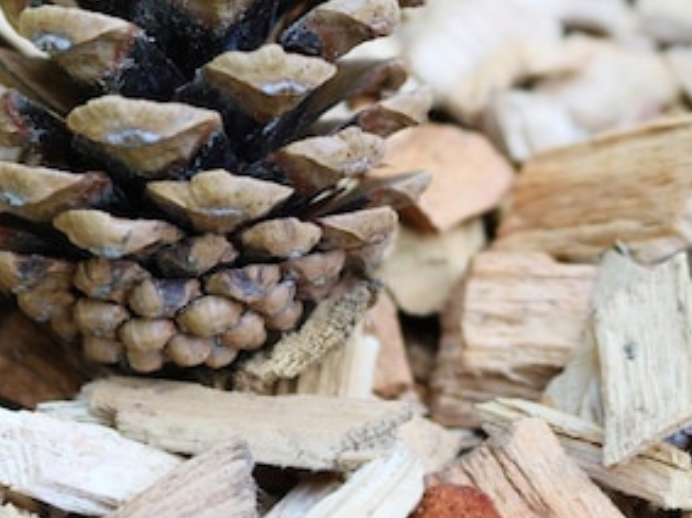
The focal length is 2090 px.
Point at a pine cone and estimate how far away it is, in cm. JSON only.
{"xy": [194, 72], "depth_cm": 22.1}
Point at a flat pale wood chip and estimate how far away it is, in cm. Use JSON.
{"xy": [250, 421], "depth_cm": 22.3}
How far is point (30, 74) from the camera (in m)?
0.227
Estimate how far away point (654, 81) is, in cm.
27.7
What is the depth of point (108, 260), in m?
0.216
